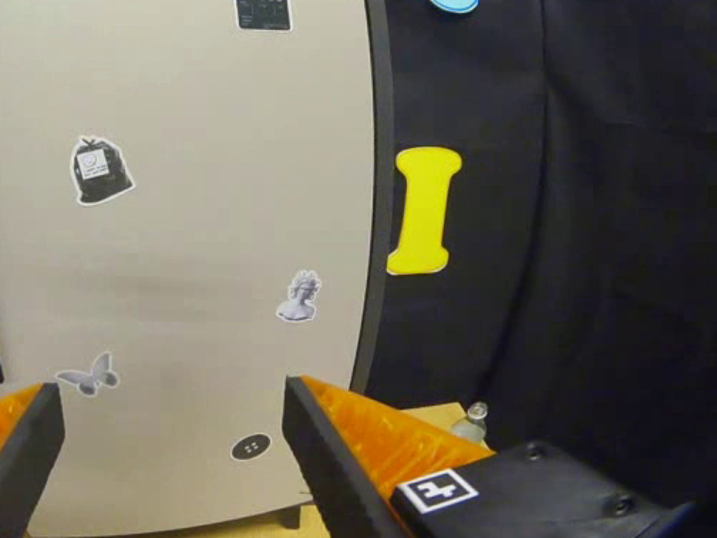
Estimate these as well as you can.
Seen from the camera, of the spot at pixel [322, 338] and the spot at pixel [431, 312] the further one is the spot at pixel [431, 312].
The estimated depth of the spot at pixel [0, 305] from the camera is 9.3 inches.
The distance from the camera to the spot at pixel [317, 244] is 14.1 inches.
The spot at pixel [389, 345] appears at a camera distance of 41.5 inches.
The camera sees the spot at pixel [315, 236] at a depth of 13.9 inches.
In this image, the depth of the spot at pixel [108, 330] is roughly 11.3 inches.
